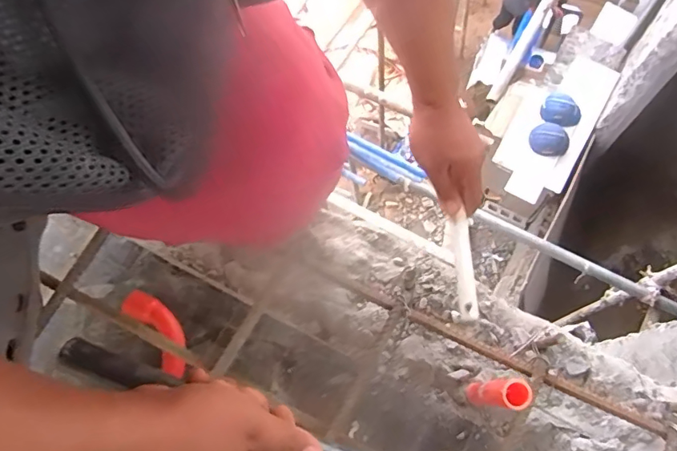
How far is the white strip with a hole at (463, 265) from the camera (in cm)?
56.8
